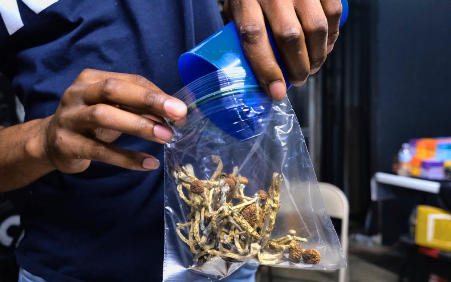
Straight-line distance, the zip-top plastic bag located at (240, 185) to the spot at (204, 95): 9.7 cm.
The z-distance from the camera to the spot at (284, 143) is 40.1 cm.
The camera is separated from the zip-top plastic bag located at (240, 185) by 39.8 cm.
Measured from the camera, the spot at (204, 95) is 35.8 cm away.
